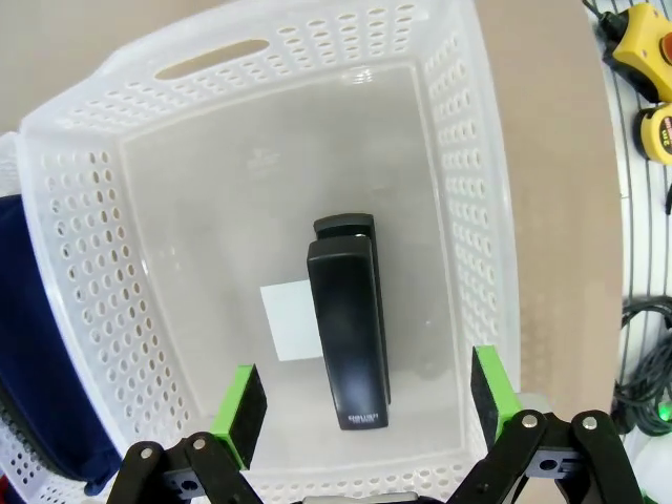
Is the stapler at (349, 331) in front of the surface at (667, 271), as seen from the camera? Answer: yes
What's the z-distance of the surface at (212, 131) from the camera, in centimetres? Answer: 19.8 centimetres
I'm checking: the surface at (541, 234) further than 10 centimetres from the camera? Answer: yes
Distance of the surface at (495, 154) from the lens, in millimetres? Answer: 127 millimetres
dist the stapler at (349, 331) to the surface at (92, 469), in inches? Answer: 8.2 inches
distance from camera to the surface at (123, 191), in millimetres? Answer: 208 millimetres
